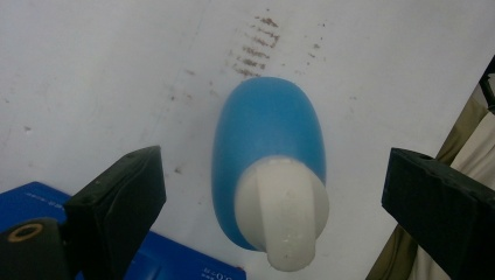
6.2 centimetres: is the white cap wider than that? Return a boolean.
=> False
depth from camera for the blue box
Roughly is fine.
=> Approx. 24 centimetres.
